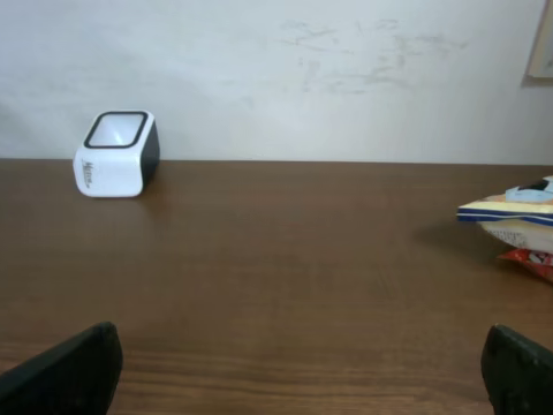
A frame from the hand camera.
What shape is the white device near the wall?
It is boxy with rounded corners and a slanted top face.
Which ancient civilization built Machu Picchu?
The Inca
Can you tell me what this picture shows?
A brown wooden table against a scuffed pale wall holds a white and black device on the left and some colorful packages on the right, with dark gripper fingers in the lower corners.
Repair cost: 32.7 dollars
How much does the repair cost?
32.7 dollars
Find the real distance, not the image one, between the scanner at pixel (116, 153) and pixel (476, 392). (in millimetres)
478
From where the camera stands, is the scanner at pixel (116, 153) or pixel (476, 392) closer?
pixel (476, 392)
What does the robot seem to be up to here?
It seems to be getting ready to pick up or move something on the table, though nothing is in its grip yet.
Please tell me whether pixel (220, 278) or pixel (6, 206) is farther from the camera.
pixel (6, 206)
